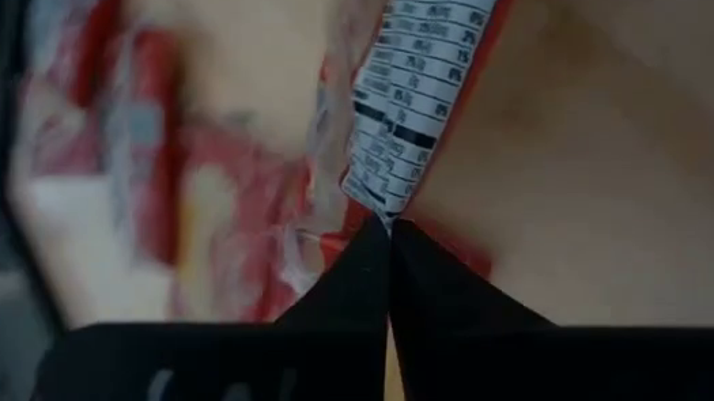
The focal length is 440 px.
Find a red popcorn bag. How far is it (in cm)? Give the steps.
Pixel: (139, 131)
Edge pixels: (139, 255), (142, 27)
Size in the image = sqrt((142 - 139)^2 + (255 - 27)^2) = 228 px
Actual size: about 15.8 cm
Depth = focal length * actual size / size in the image = 440 * 15.8 / 228 = 30.5 cm
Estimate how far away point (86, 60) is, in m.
0.314
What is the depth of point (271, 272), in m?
0.231
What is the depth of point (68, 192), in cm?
37.7
